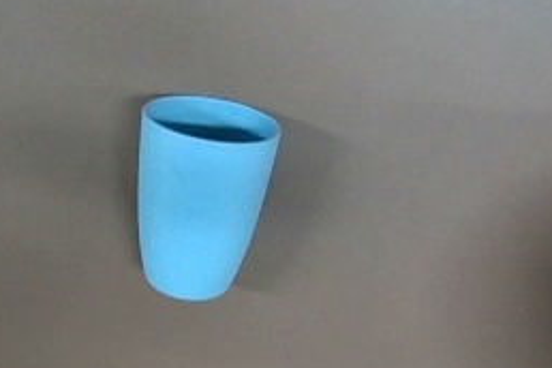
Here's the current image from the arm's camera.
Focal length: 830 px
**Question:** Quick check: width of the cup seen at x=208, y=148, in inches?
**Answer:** 2.8 inches

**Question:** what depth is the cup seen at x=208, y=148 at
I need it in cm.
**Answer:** 44.2 centimeters

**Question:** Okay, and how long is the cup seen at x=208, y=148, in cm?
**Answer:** 12.2 centimeters

